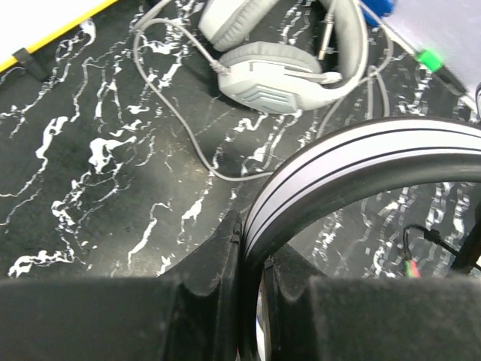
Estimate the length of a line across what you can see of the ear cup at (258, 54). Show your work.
True size ~ 9.5 cm
Edge pixels: (227, 52), (317, 59)
Size in pixels = sqrt((317 - 227)**2 + (59 - 52)**2) = 90 px
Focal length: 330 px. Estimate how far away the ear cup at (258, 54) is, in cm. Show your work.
Depth = focal length * true size / size in pixels = 330 * 9.5 / 90 = 34.8 cm
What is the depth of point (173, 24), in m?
0.38
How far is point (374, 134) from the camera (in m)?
0.09
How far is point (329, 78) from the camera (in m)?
0.35
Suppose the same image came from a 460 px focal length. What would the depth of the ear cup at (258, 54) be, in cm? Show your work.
Depth = focal length * true size / size in pixels = 460 * 9.5 / 90 = 48.6 cm
